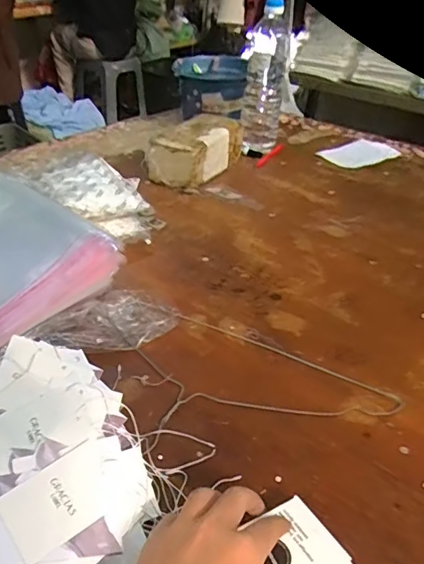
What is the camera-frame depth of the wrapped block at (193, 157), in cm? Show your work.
Edges: (146, 171), (241, 134)
Real span across the view ≈ 19.6 cm
Span in the image = √((241 − 146)² + (171 − 134)²) = 102 px
Focal length ≈ 500 px
Depth = focal length × real span ÷ span in the image = 500 × 19.6 ÷ 102 = 96.1 cm
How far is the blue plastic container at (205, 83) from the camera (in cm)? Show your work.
Edges: (172, 68), (247, 68)
Real span across the view ≈ 17.1 cm
Span in the image = 247 − 172 = 75 px
Depth = focal length × real span ÷ span in the image = 500 × 17.1 ÷ 75 = 114.0 cm
